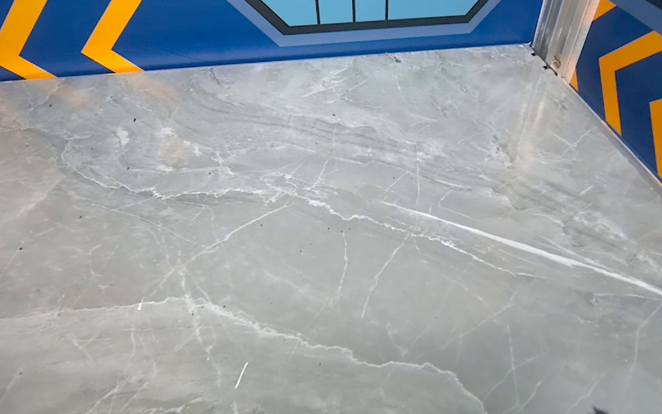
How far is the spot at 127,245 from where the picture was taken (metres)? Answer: roughly 0.259 m
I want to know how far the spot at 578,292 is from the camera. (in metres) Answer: roughly 0.206 m
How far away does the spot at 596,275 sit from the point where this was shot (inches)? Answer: roughly 8.3 in
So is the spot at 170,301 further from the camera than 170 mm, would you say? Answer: yes
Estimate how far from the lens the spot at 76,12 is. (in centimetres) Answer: roughly 40.9 cm
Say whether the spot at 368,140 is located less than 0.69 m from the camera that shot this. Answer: yes
